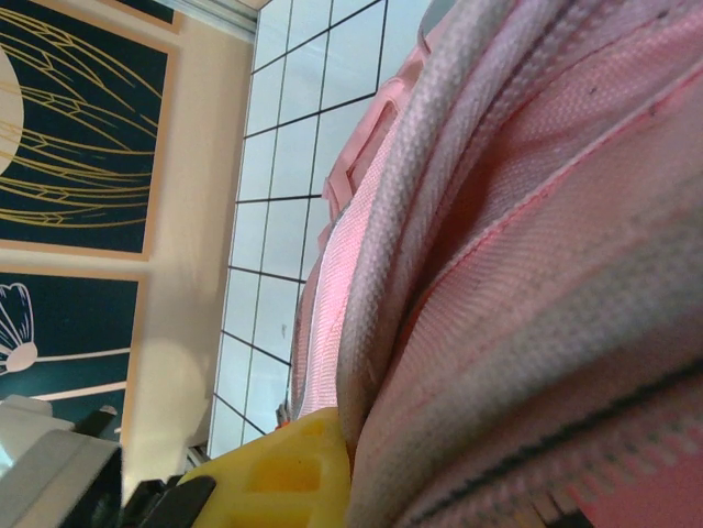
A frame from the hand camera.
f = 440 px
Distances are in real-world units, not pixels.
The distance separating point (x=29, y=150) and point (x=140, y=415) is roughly 417 mm.
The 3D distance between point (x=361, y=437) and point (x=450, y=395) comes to 21 mm.
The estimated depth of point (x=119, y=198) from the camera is 633 mm.
